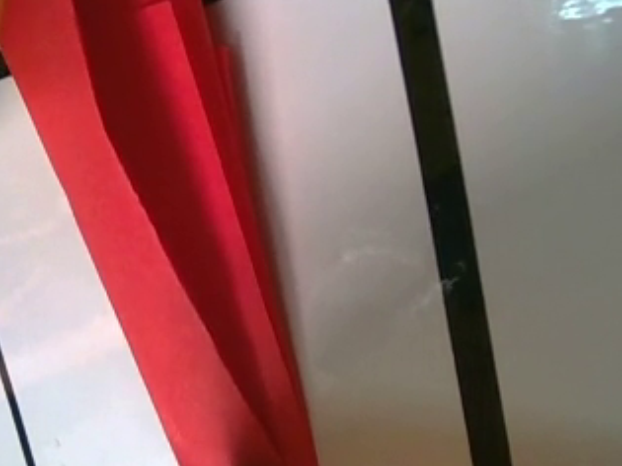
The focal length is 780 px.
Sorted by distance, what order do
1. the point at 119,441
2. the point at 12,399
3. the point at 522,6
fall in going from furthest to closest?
the point at 12,399 > the point at 119,441 > the point at 522,6

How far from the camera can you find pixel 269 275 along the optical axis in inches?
3.20

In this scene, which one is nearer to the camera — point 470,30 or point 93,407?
point 470,30

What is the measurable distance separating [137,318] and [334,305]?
1.16 inches

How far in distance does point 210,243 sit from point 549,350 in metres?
0.035

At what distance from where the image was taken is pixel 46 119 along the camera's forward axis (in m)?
0.091

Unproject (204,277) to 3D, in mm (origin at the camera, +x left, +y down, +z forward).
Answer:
(11, 5, 83)

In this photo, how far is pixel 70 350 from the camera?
0.119 metres

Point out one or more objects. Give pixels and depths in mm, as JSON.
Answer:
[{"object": "red paper sheet", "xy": [135, 147], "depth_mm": 82}]

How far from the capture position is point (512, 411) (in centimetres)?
6.6

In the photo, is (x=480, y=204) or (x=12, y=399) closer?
(x=480, y=204)

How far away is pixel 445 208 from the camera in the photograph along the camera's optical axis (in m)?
0.065

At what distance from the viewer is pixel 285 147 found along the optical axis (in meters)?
0.074

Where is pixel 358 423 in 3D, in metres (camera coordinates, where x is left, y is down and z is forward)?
(-0.005, 0.019, 0.079)

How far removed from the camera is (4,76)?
107mm

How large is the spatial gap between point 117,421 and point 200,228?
0.048 meters

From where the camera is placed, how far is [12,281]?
125mm

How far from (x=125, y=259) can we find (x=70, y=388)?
1.66 inches
